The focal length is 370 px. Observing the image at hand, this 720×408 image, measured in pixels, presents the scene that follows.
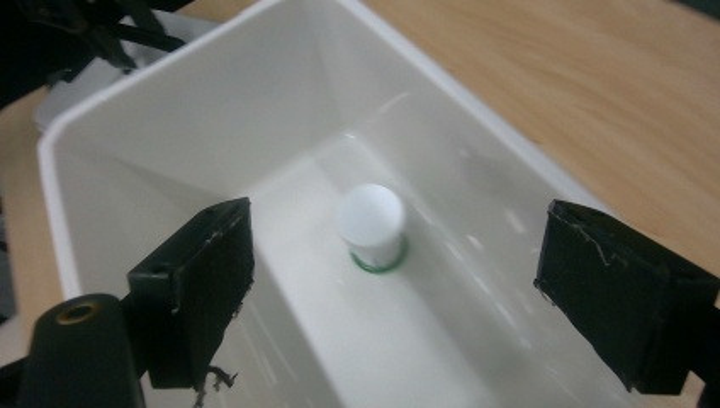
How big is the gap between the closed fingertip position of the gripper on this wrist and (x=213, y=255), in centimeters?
5.4

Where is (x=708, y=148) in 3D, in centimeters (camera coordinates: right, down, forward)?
(24.6, -3.9, 25.9)

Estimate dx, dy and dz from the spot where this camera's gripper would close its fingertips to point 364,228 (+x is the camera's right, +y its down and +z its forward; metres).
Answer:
(-0.006, 0.008, 0.103)

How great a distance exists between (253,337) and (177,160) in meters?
0.131

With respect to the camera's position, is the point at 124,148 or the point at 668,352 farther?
the point at 124,148

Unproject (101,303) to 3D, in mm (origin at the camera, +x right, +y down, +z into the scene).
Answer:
(-43, 17, 61)

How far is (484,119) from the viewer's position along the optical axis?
156 millimetres

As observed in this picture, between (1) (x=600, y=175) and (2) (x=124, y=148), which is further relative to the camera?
(1) (x=600, y=175)

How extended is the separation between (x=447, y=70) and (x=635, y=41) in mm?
159

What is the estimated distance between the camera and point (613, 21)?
12.88 inches

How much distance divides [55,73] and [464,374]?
53.4cm

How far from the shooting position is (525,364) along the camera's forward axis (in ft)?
0.716

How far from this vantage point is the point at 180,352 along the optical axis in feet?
0.217

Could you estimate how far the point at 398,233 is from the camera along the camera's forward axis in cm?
21.5

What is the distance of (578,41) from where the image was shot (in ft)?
1.061

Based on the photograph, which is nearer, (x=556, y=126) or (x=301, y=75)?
(x=301, y=75)

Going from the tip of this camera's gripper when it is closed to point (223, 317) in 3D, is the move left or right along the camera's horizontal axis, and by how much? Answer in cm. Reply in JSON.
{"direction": "left", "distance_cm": 3.8}

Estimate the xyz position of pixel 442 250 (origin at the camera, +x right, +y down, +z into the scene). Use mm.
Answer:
(58, 33, 258)

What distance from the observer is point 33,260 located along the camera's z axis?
0.312 metres

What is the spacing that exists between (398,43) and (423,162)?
0.261 ft

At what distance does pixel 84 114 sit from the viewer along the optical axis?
198mm

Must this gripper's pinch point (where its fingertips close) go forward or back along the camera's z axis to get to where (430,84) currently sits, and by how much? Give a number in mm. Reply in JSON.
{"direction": "forward", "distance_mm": 60}

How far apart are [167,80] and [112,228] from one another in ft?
0.287

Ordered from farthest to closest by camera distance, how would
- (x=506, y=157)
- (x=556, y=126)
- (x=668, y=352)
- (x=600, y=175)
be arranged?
(x=556, y=126)
(x=600, y=175)
(x=506, y=157)
(x=668, y=352)

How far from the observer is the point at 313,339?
0.245 meters

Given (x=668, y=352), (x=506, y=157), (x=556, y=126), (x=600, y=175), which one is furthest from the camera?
(x=556, y=126)

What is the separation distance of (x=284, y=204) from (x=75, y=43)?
1.171ft
